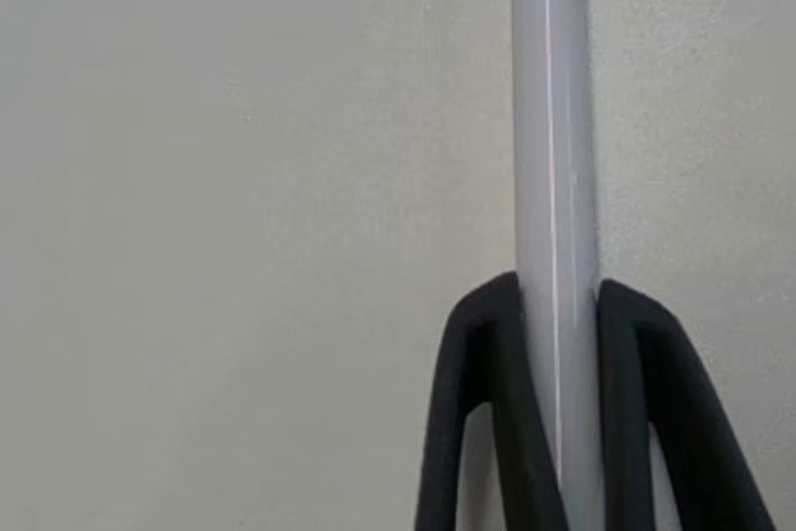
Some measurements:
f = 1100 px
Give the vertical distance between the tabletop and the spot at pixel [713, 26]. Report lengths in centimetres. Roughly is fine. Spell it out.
zero centimetres
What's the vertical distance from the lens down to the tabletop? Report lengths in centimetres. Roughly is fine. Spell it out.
twelve centimetres
